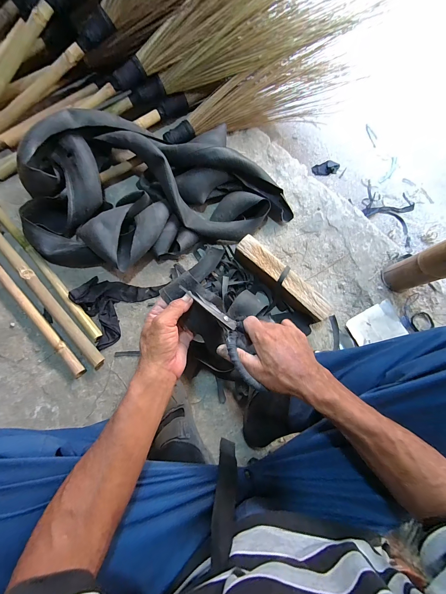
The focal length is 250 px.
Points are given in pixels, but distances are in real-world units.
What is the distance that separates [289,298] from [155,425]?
1.561 ft

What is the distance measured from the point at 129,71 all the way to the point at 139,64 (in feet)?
0.13

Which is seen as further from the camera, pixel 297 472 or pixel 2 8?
pixel 2 8

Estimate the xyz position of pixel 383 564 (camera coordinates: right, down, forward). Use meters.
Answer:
(0.193, 0.322, 0.300)

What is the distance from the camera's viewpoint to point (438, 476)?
0.922ft

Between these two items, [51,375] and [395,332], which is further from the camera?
[395,332]

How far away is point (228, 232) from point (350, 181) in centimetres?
91.7

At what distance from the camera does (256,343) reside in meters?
0.36

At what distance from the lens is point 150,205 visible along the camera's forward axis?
0.71m

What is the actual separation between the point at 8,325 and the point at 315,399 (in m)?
0.79

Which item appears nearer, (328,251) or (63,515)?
(63,515)

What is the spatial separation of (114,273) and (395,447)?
73.1 cm

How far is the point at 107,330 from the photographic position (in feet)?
2.23

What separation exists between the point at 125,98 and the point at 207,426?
1043 mm

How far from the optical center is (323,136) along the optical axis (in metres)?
1.35

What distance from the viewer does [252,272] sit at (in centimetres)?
73.6

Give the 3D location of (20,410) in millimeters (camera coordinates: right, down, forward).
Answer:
(-507, 285, 624)

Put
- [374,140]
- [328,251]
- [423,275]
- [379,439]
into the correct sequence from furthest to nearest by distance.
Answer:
[374,140] > [328,251] > [423,275] > [379,439]

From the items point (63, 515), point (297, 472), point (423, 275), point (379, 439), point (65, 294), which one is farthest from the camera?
point (65, 294)

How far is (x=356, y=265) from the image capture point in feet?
2.52

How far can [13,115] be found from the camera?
841 millimetres

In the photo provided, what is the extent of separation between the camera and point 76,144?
2.389 feet

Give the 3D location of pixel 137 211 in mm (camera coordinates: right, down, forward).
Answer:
(-244, -244, 711)
